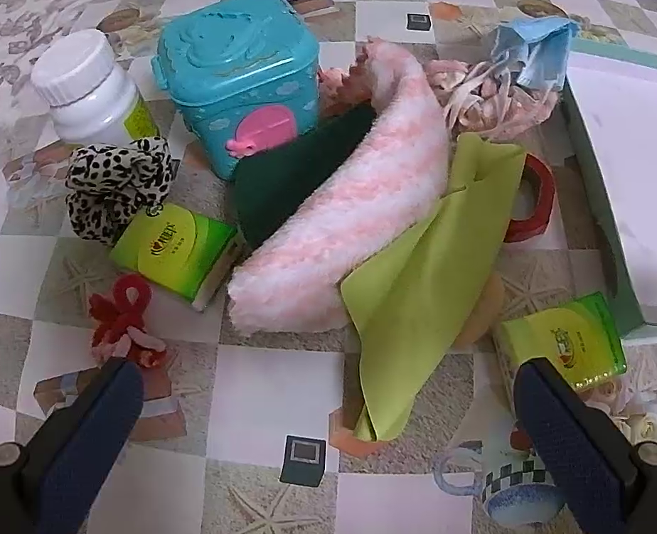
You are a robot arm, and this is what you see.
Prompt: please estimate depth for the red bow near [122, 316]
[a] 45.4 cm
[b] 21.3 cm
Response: b

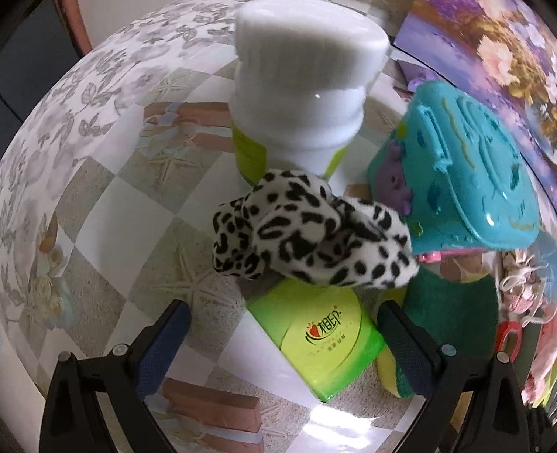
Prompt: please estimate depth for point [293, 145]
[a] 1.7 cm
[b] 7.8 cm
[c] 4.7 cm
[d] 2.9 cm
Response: b

